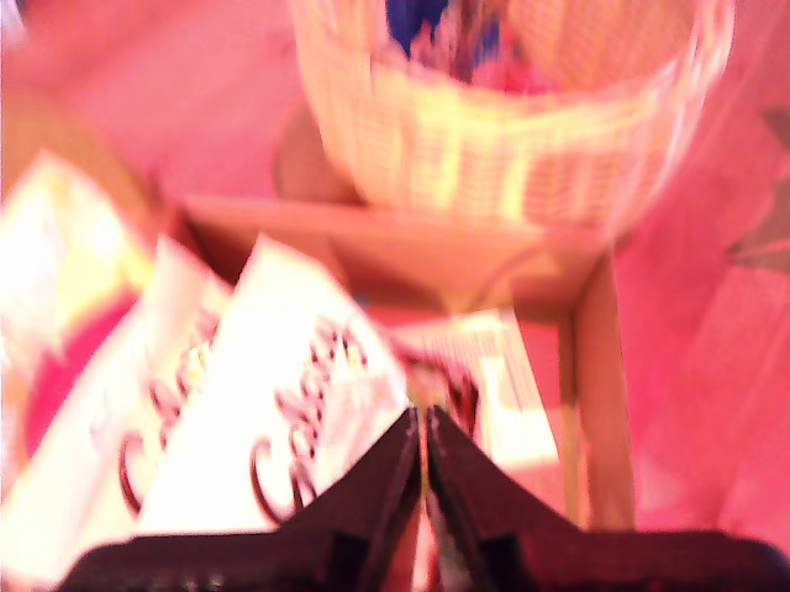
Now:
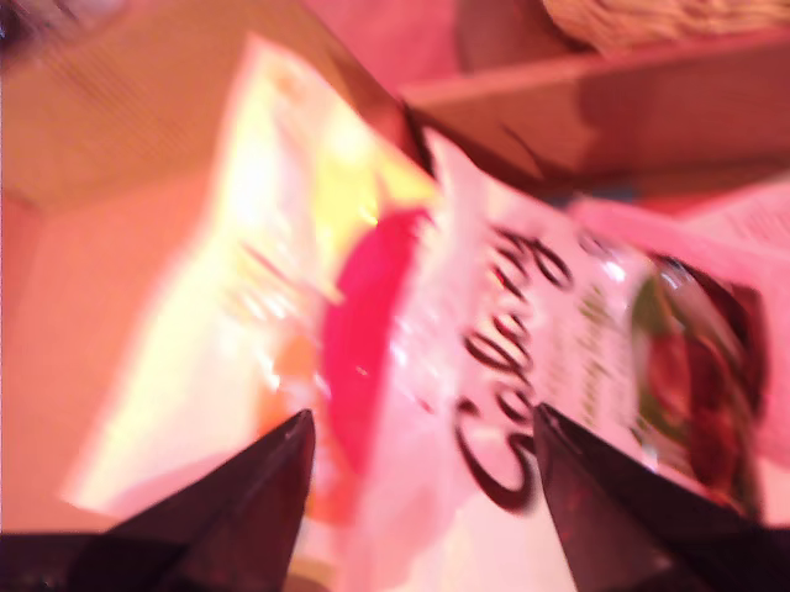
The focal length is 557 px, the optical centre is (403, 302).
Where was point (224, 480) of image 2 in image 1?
on the gripper
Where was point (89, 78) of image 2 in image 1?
out of view
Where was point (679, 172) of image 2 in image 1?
[405, 293]
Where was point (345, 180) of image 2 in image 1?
[93, 267]
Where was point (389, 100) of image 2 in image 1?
[174, 202]
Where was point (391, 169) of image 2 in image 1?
[136, 264]
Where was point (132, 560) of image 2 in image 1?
on the gripper
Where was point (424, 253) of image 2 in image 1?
[140, 332]
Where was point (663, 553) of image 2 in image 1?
on the gripper
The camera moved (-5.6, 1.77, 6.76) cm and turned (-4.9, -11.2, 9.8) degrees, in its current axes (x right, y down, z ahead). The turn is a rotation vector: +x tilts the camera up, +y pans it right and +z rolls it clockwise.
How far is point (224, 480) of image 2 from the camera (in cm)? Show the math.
In image 1: it moves with the camera, so can't triangulate
Depth by eye ≈ 9.6 cm
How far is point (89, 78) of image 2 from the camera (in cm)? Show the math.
In image 1: out of view, so can't triangulate
Depth by eye ≈ 20.9 cm
